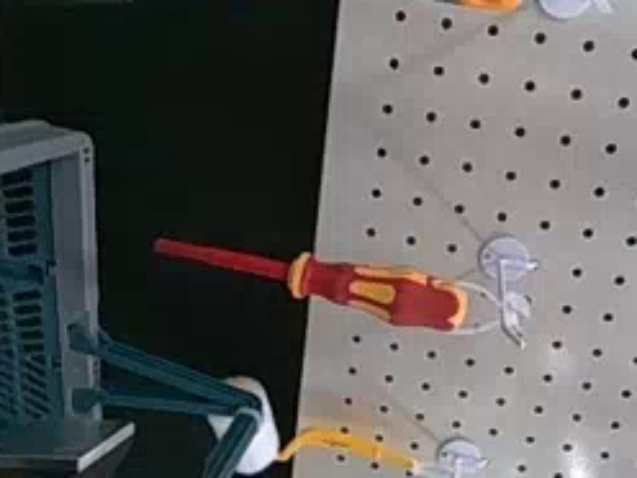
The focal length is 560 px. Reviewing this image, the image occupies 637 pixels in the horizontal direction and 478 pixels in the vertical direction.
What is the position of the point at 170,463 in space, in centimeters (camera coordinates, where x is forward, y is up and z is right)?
(54.3, -20.6, -13.2)

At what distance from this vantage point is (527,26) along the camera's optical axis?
0.32m

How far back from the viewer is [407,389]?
0.43 meters

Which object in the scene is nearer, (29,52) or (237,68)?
(237,68)

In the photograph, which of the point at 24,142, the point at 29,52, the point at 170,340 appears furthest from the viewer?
the point at 170,340

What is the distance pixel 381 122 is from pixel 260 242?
136mm

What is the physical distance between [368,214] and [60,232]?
7.31 inches

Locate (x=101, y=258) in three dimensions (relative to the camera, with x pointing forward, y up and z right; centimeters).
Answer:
(47.8, -1.5, -17.0)

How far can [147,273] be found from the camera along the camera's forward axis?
1.546 feet

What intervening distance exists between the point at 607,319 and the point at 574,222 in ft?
0.26

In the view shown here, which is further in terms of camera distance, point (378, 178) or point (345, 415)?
point (345, 415)

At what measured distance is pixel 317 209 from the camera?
0.41 m

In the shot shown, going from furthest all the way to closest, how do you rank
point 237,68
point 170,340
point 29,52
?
point 170,340, point 29,52, point 237,68

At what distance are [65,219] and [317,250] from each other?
0.16 m

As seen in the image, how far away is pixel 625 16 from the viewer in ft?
0.97

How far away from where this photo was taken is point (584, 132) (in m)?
0.33

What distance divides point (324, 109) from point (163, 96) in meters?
0.12

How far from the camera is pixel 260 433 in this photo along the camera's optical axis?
437 mm

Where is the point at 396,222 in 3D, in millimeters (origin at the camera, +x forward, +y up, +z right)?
(384, 12, 55)

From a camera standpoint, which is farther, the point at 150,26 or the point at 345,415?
the point at 345,415

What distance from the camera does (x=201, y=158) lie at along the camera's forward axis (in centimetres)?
42.2

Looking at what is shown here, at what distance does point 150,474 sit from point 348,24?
447 mm

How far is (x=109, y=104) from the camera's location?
42.8 centimetres
